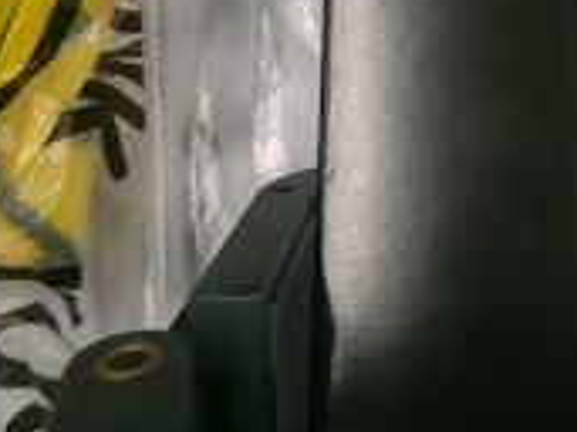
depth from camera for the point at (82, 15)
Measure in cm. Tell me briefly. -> About 20.5 centimetres from the camera.
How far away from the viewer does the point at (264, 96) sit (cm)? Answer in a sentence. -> Its depth is about 21.2 centimetres.
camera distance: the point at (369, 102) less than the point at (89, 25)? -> Yes.
